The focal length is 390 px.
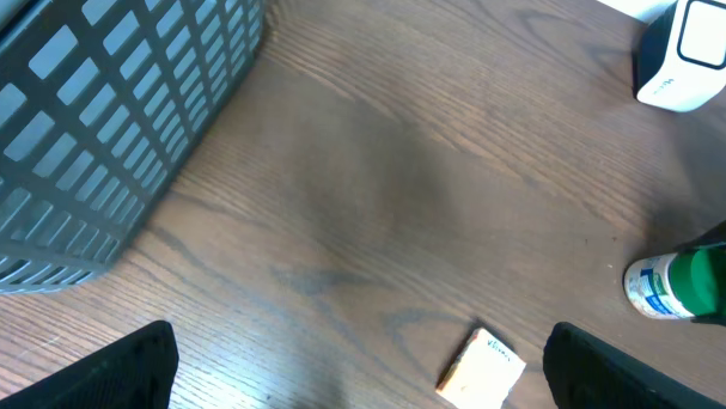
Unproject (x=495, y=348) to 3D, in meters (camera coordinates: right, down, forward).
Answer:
(0.126, 0.136, 0.367)

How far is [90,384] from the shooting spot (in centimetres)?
6.8

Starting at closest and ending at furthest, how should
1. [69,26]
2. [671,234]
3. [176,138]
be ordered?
[69,26] → [176,138] → [671,234]

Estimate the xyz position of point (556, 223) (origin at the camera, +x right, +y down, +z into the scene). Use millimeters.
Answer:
(226, 22, 454)

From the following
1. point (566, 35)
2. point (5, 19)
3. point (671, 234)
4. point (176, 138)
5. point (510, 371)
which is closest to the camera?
point (5, 19)

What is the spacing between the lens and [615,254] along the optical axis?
0.454 m

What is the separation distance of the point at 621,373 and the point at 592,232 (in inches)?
17.61

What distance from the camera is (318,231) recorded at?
406 millimetres

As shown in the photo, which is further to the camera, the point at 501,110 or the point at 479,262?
the point at 501,110

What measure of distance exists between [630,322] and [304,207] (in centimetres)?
38.3

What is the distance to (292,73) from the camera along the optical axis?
460 mm

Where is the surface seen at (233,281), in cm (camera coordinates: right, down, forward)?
(-12.6, 7.5, 37.8)

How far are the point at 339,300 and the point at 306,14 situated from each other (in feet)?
1.164

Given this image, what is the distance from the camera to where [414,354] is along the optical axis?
383mm

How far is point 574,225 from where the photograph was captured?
45.7cm

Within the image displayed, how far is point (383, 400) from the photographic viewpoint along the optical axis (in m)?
0.366

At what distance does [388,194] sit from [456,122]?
131mm

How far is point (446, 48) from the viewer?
0.508m

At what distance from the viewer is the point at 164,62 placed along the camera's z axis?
259mm

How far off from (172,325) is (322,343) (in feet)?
0.460

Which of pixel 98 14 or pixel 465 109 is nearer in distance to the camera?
pixel 98 14

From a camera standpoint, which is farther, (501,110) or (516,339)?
(501,110)

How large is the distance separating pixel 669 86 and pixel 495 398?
450mm
